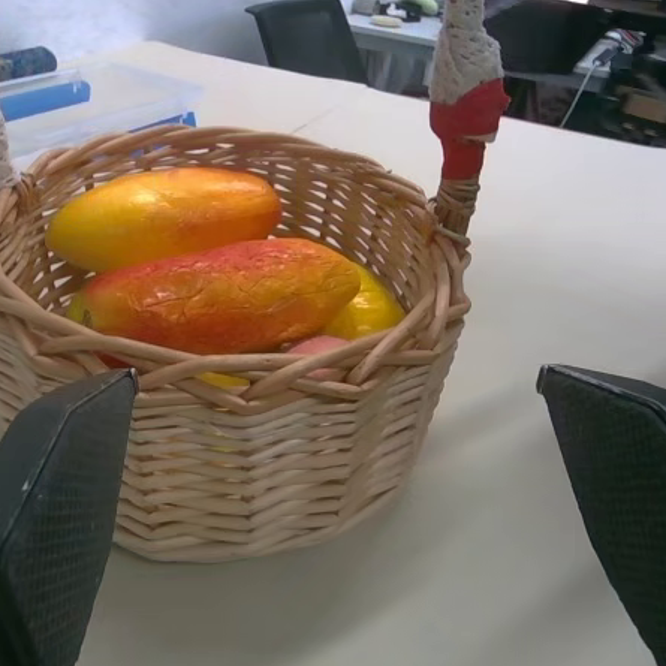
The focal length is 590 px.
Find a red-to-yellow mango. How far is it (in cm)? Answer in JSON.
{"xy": [144, 217], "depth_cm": 25.8}
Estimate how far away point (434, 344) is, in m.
0.192
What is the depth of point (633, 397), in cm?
7.7
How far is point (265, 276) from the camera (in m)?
0.221
